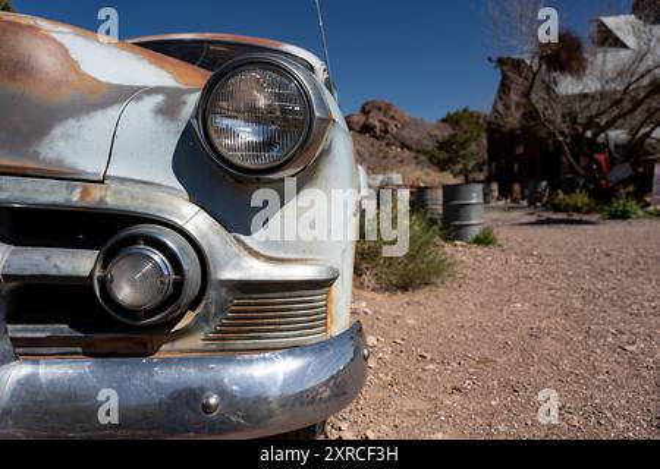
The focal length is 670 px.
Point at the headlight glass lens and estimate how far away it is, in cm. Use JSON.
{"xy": [257, 117], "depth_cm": 107.7}
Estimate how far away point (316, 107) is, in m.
1.064
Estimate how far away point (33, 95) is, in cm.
110.0
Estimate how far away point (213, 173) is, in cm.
108.8
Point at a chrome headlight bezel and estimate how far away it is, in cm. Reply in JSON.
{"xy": [311, 126], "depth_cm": 106.1}
